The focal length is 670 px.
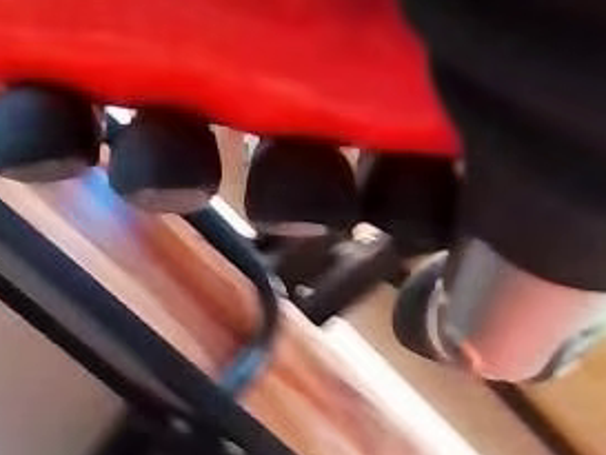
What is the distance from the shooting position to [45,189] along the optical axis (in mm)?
171

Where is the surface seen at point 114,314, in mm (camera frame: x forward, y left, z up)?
(167, 49, -22)

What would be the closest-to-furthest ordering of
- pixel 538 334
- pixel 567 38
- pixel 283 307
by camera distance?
pixel 567 38
pixel 538 334
pixel 283 307

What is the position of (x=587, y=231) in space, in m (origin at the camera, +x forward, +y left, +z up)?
(0.070, -0.028, -0.001)

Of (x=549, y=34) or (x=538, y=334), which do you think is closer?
(x=549, y=34)

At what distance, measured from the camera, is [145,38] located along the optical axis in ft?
0.258

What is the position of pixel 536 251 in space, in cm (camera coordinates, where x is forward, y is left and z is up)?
(7.7, -2.6, -0.3)

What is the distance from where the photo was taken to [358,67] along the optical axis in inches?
3.07

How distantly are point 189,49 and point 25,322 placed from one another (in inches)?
5.32

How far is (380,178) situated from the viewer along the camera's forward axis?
4.11 inches

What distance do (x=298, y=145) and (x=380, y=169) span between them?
0.014 meters

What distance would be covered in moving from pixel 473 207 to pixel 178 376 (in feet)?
0.388

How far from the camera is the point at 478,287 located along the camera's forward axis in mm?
92

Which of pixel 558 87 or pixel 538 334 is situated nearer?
pixel 558 87

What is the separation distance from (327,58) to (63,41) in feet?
0.104

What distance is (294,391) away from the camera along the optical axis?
0.206 m

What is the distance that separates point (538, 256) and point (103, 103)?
5.9 centimetres

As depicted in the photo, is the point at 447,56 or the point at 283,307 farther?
the point at 283,307

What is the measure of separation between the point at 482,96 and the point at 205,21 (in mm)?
32

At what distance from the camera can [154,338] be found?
0.172m

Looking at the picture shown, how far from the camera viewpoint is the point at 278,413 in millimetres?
203

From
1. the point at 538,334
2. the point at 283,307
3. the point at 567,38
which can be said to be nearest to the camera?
the point at 567,38

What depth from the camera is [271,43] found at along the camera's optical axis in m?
0.077
